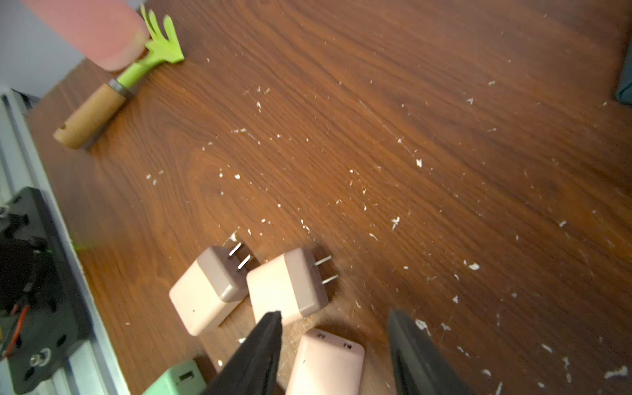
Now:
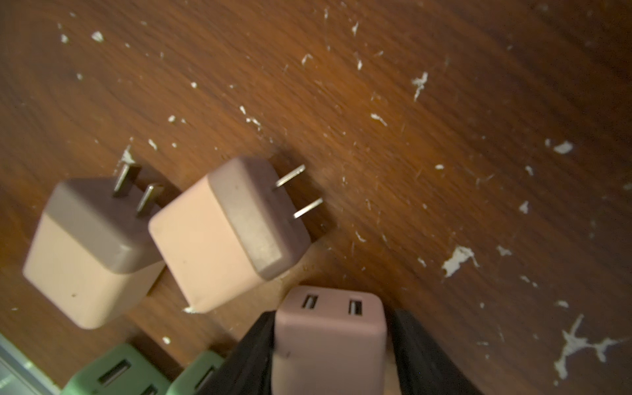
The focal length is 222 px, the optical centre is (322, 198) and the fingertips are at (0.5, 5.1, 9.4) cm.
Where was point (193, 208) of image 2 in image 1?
[272, 270]
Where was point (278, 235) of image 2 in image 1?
[314, 292]
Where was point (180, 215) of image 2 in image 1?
[264, 273]
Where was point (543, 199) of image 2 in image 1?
[466, 295]
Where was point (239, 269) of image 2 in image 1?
[290, 308]
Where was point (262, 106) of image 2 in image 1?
[312, 221]
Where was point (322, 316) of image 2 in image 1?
[328, 343]
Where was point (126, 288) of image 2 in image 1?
[221, 312]
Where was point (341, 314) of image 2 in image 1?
[339, 345]
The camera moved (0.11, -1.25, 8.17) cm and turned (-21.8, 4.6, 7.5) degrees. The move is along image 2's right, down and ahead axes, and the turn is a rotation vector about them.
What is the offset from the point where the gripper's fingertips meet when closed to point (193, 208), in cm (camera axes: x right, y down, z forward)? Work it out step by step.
Match in image 1: (272, 270)
Lens distortion: small
With the camera's turn undone = (272, 270) rotated by (21.8, -4.6, -7.5) degrees = (260, 191)
Shift in x = 260 - 193 = 67 px
Pixels from centre = 260 - 322 = -62 px
Depth = (focal length * move right - pixels from centre * move ahead) / shift = (222 * 0.11 - (-62) * 8.17) / 67 = (24.42 - (-506.54)) / 67 = 530.96 / 67 = 7.9 cm
Right of the camera = (x - centre x) * depth / focal length = (193 - 322) * 7.9 / 222 = -4.6 cm
Down from the camera = (y - centre y) * depth / focal length = (208 - 198) * 7.9 / 222 = 0.4 cm
Offset = (right, down, depth) - fingertips = (-4.6, 0.4, 7.9) - (0.5, 5.1, 9.4) = (-5.1, -4.7, -1.5) cm
Between the fingers? no
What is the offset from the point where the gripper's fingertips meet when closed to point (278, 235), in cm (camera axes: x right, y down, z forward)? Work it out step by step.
Match in image 1: (314, 292)
Lens distortion: small, but non-square pixels can throw off triangulation
Estimated depth ≈ 7.6 cm
Right of the camera = (x - centre x) * depth / focal length = (278 - 322) * 7.6 / 222 = -1.5 cm
Down from the camera = (y - centre y) * depth / focal length = (235 - 198) * 7.6 / 222 = 1.3 cm
Offset = (right, down, depth) - fingertips = (-1.5, 1.3, 7.6) - (0.5, 5.1, 9.4) = (-2.0, -3.8, -1.8) cm
Between the fingers? no
